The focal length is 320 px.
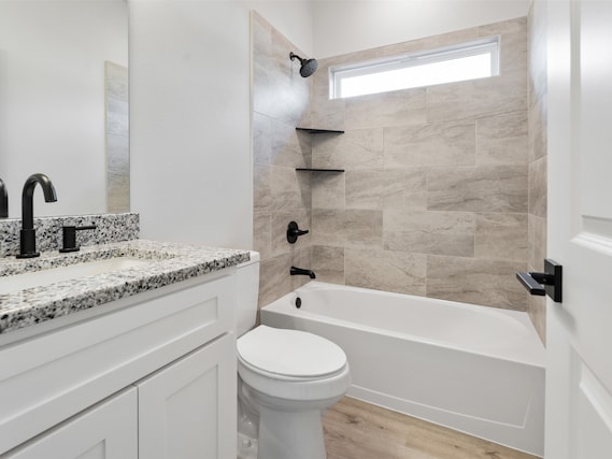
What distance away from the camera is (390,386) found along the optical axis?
5.73ft

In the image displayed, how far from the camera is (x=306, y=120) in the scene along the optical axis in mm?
2604

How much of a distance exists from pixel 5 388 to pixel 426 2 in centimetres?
287

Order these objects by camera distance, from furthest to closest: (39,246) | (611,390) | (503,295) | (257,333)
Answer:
(503,295)
(257,333)
(39,246)
(611,390)

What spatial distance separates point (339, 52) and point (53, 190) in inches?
92.5

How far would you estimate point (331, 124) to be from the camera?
2.61m

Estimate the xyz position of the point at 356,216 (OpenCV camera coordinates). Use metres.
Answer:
(0.41, -0.10, 2.55)

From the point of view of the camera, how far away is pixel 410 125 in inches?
91.6

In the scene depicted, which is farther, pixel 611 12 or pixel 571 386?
pixel 571 386

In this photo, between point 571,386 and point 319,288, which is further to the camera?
point 319,288

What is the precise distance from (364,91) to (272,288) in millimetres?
1741

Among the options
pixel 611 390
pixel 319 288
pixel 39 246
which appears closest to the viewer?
pixel 611 390

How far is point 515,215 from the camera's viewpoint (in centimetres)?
205

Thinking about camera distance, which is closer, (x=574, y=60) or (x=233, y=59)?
(x=574, y=60)

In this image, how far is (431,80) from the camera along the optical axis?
2.36 m

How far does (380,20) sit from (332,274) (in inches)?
79.0

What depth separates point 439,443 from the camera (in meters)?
1.53

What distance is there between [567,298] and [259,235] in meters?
1.69

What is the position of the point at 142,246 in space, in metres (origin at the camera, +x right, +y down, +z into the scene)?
(-0.58, 0.06, 1.15)

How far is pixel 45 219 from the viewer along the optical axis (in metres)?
1.04

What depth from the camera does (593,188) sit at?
46 centimetres

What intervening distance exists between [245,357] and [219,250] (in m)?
0.58

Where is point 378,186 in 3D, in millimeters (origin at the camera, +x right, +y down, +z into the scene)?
(558, -332, 2454)
